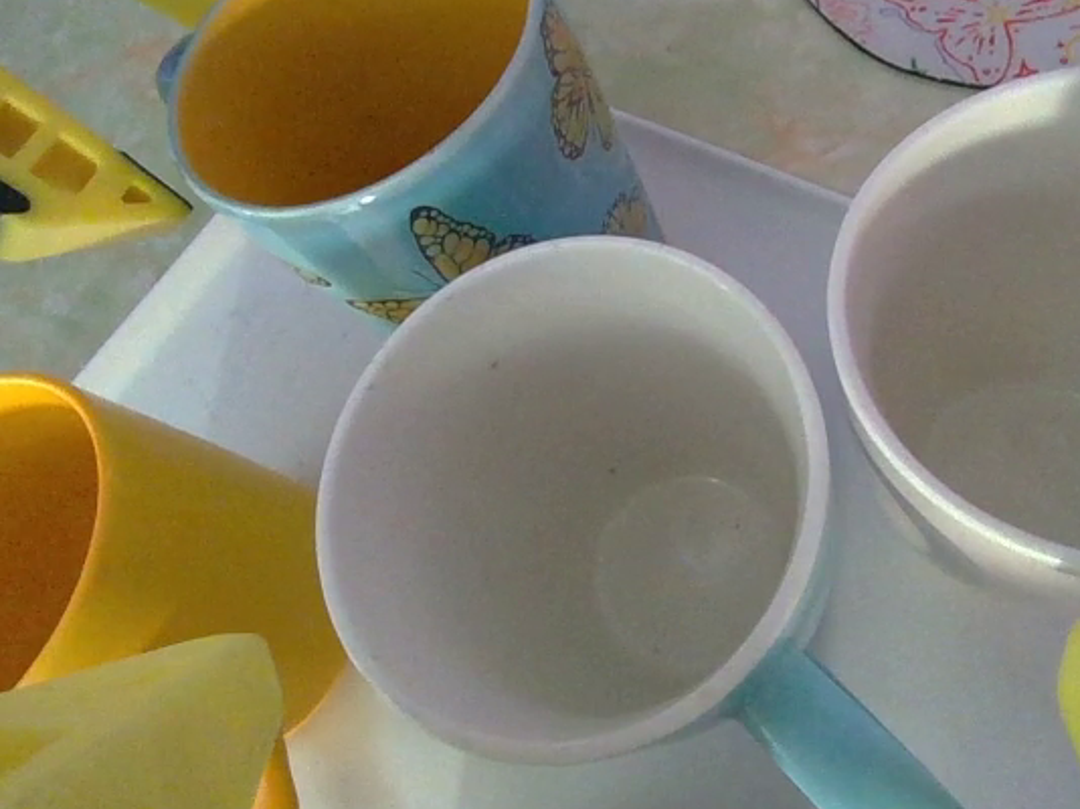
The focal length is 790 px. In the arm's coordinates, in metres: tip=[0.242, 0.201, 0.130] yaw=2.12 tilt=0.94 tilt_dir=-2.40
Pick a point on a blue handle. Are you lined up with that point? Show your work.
Blue handle: pixel (854, 743)
Going straight down, the gripper lands at: (691, 673)
Error right in the picture ≈ 0.019 m
Error up in the picture ≈ -0.008 m
Picture right, in the arm's axes = (cos(yaw), sin(yaw)) = (cos(2.12), sin(2.12)) = (-0.522, 0.853)
Picture up, in the arm's axes = (-sin(yaw), cos(yaw)) = (-0.853, -0.522)
Move = error right × picture right + error up × picture up = 0.019 × (-0.522, 0.853) + (-0.008) × (-0.853, -0.522) = (-0.003, 0.020) m
New position = tip + move = (0.242, 0.201) + (-0.003, 0.020) = (0.239, 0.221) m
Distance to move = √((-0.003)² + 0.020²) = 0.02022 m
Lined up (within 0.02 m)? 0.02022 ≥ 0.02, so no
